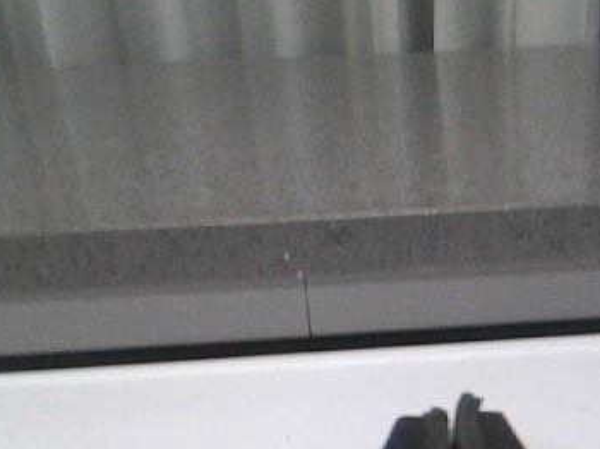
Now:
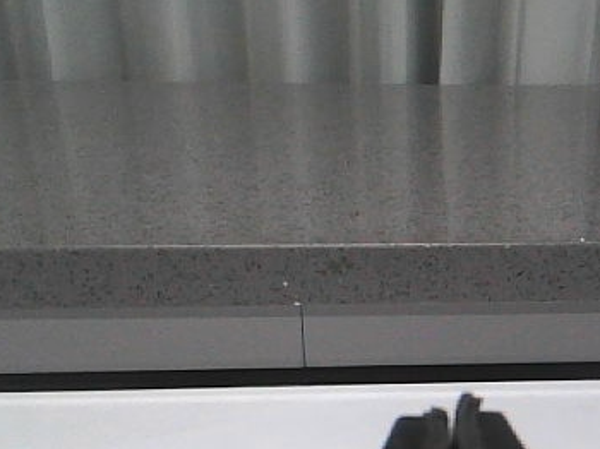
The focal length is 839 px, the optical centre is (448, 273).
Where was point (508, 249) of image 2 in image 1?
[507, 210]
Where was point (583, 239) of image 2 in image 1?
[583, 198]
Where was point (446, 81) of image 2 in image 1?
[441, 47]
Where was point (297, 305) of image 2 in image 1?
[300, 276]
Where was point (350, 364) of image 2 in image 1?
[356, 332]
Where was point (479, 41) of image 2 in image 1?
[472, 7]
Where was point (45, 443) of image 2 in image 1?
[59, 422]
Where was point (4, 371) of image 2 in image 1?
[15, 354]
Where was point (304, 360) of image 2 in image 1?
[310, 329]
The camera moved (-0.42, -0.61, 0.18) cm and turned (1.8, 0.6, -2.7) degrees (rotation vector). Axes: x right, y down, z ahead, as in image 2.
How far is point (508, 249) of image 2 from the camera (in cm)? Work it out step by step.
In image 1: (507, 210)
Lens distortion: small
With the camera's turn undone = (507, 210) rotated by (-1.8, -0.6, 2.7) degrees = (500, 239)
Parallax in y = 239 - 249 = -10 px
Pixels from centre = 239 - 273 = -34 px
Depth = (focal length · move down - pixels from centre · move ahead) / parallax = (839 · (-0.61) - (-34) · 0.18) / (-10) = (-511.79 - (-6.12)) / (-10) = -505.67 / (-10) = 50.6 cm
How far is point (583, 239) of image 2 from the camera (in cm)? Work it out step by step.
In image 1: (583, 198)
Lens distortion: small
With the camera's turn undone = (583, 198) rotated by (-1.8, -0.6, 2.7) degrees = (576, 231)
Parallax in y = 231 - 239 = -8 px, too small to triangulate
Depth ≈ 51.4 cm
